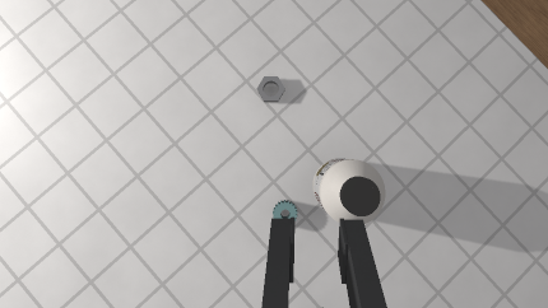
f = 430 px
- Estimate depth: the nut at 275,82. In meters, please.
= 0.447
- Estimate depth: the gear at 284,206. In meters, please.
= 0.426
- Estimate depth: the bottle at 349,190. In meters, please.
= 0.331
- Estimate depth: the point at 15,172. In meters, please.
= 0.433
